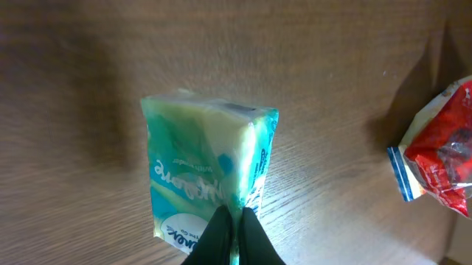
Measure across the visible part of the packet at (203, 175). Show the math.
Actual span ≈ 4.9 cm
Endpoints: (149, 165), (263, 187)
Span in the image = √((263 − 149)² + (187 − 165)²) = 116 px
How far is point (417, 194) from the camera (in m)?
0.366
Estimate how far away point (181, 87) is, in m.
0.153
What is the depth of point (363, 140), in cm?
27.6
